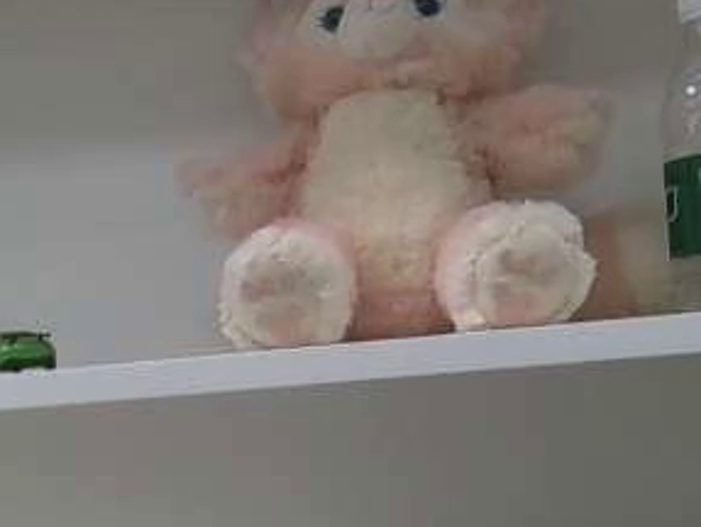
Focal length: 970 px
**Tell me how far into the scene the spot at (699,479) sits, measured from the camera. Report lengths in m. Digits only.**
0.664

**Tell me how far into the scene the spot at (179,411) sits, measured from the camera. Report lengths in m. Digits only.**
0.702

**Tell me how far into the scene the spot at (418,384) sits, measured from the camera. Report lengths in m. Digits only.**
0.687

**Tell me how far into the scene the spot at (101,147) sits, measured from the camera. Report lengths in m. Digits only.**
0.722

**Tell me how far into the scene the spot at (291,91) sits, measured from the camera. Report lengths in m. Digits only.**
0.612

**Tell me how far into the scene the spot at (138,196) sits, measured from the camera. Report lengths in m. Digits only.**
0.717

